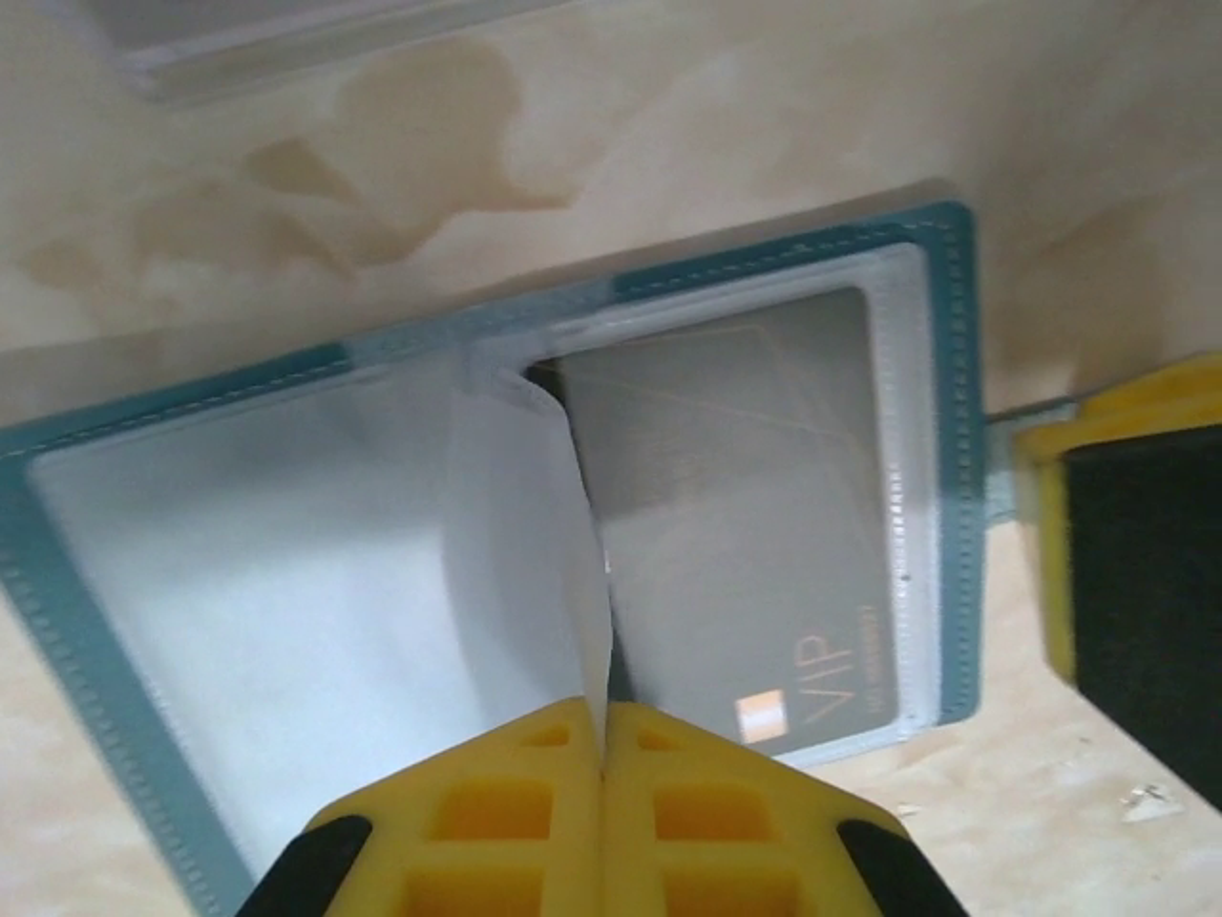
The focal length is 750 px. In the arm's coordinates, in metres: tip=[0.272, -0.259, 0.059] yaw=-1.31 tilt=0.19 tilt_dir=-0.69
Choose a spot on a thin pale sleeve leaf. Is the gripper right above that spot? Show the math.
Thin pale sleeve leaf: pixel (526, 535)
Going straight down, the gripper lands at: (570, 591)
Gap right in the image ~ -0.008 m
Gap up in the image ~ 0.009 m
Image right, in the arm's axes = (cos(yaw), sin(yaw)) = (cos(-1.31), sin(-1.31)) = (0.258, -0.966)
Image up, in the arm's axes = (-sin(yaw), cos(yaw)) = (0.966, 0.258)
Move = gap right * image right + gap up * image up = -0.008 * (0.258, -0.966) + 0.009 * (0.966, 0.258) = (0.007, 0.010) m
New position = tip + move = (0.272, -0.259) + (0.007, 0.010) = (0.279, -0.249) m
Length of the move = sqrt(0.007**2 + 0.010**2) = 0.012 m
Lined up (within 0.02 m)? 0.012 < 0.02, so yes
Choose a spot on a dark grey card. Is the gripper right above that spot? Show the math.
Dark grey card: pixel (745, 518)
Going straight down, the gripper lands at: (570, 591)
Gap right in the image ~ 0.030 m
Gap up in the image ~ 0.012 m
Image right, in the arm's axes = (cos(yaw), sin(yaw)) = (cos(-1.31), sin(-1.31)) = (0.258, -0.966)
Image up, in the arm's axes = (-sin(yaw), cos(yaw)) = (0.966, 0.258)
Move = gap right * image right + gap up * image up = 0.030 * (0.258, -0.966) + 0.012 * (0.966, 0.258) = (0.019, -0.026) m
New position = tip + move = (0.272, -0.259) + (0.019, -0.026) = (0.291, -0.285) m
Length of the move = sqrt(0.019**2 + (-0.026)**2) = 0.032 m
Lined up (within 0.02 m)? 0.032 >= 0.02, so no
